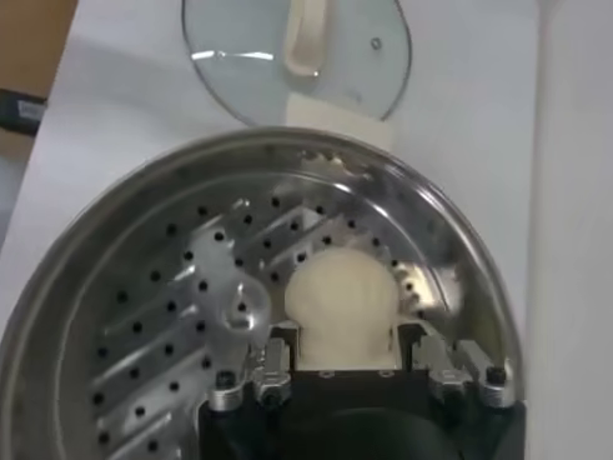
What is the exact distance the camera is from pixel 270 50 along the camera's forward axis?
19.51 inches

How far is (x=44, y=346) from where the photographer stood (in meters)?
0.232

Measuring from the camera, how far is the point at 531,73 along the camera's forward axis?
0.582 meters

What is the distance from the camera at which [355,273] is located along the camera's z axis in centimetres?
23.0

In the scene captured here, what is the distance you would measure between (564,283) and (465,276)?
299mm

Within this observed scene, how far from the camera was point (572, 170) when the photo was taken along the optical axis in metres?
0.521

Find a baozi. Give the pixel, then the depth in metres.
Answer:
(341,299), 0.225 metres

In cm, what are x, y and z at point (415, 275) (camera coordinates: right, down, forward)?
(8.4, 3.5, 31.3)

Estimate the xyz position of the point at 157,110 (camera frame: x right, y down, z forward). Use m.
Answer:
(-0.160, -0.128, 0.454)

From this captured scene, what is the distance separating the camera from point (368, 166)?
274 mm

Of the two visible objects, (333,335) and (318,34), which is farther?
(318,34)

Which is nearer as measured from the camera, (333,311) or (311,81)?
(333,311)

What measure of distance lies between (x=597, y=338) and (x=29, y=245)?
60.4 cm

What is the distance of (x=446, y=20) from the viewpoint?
56.6cm

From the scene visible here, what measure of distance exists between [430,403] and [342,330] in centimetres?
7.9

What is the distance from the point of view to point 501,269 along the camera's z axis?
20.28 inches

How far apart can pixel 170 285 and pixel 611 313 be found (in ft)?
1.494

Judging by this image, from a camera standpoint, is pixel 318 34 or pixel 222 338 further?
pixel 318 34
